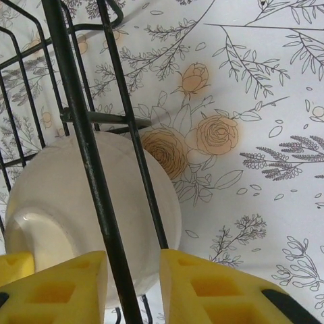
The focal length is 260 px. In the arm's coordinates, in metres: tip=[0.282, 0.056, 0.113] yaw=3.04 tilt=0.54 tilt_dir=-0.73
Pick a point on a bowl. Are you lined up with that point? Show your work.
Bowl: at (47, 192)
Where the gripper would land: (133, 262)
Gap right in the picture: about -0.056 m
Gap up in the picture: about 0.015 m
Picture right, in the arm's axes = (cos(yaw), sin(yaw)) = (cos(3.04), sin(3.04)) = (-0.995, 0.101)
Picture up, in the arm's axes = (-sin(yaw), cos(yaw)) = (-0.101, -0.995)
Move = gap right * picture right + gap up * picture up = -0.056 * (-0.995, 0.101) + 0.015 * (-0.101, -0.995) = (0.054, -0.021) m
Goal = tip + move = (0.282, 0.056) + (0.054, -0.021) = (0.336, 0.035) m
Length of the move = sqrt(0.054^2 + (-0.021)^2) = 0.058 m
Lined up (within 0.02 m)? 0.058 >= 0.02, so no
